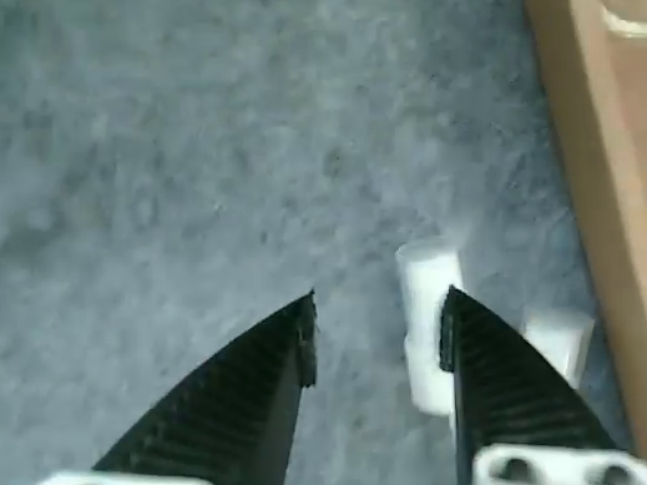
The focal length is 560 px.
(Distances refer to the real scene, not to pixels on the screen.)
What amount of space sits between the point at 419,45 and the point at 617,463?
4.17 inches

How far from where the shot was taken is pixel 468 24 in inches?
5.52

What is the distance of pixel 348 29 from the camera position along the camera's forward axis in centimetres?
14.4

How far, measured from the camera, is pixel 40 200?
0.541 feet

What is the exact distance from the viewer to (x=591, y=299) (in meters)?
0.150

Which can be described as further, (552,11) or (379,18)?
(379,18)

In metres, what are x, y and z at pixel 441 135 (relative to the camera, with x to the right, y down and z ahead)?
(0.031, -0.028, 0.147)

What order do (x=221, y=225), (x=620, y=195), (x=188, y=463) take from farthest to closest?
(x=221, y=225)
(x=620, y=195)
(x=188, y=463)

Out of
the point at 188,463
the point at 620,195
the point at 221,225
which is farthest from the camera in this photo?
the point at 221,225

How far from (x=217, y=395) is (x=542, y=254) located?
0.095 metres

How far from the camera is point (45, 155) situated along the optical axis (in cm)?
16.2

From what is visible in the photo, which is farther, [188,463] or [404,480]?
[404,480]

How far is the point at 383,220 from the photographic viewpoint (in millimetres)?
154

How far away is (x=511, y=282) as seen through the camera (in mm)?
153

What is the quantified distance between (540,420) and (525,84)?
0.089 m

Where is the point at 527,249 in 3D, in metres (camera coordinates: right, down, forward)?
(0.055, 0.002, 0.150)

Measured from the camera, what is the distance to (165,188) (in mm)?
159

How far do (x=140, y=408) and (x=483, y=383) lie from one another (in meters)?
0.117

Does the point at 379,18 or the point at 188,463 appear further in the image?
the point at 379,18

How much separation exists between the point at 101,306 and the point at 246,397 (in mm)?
87

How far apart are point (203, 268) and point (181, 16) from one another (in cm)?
6.8

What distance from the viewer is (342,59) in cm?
14.6

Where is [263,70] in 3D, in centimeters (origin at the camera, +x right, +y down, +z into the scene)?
(-1.6, -4.6, 14.9)
